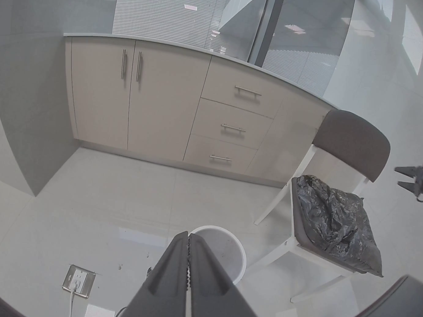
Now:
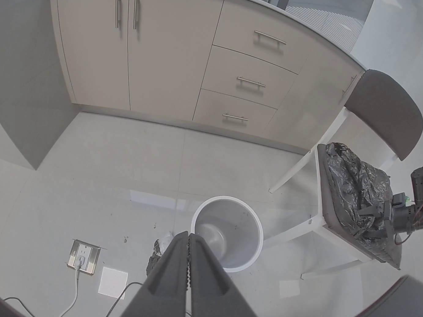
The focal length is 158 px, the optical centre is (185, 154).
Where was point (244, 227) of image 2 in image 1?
[230, 253]
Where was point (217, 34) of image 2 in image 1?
[204, 89]
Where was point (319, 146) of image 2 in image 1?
[292, 179]
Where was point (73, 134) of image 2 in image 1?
[73, 167]
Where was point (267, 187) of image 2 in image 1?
[252, 220]
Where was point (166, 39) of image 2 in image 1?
[163, 91]
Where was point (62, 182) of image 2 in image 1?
[61, 211]
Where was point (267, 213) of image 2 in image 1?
[253, 243]
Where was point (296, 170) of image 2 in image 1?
[276, 202]
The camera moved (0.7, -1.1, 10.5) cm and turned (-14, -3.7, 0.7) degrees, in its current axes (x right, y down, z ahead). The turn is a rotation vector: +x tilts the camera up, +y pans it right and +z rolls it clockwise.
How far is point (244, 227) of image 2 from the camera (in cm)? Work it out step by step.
Match in image 1: (230, 253)
Lens distortion: too large to triangulate
Depth ≈ 50.7 cm
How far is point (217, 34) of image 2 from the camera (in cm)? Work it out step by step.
Match in image 1: (204, 89)
Lens distortion: too large to triangulate
Depth ≈ 55.5 cm
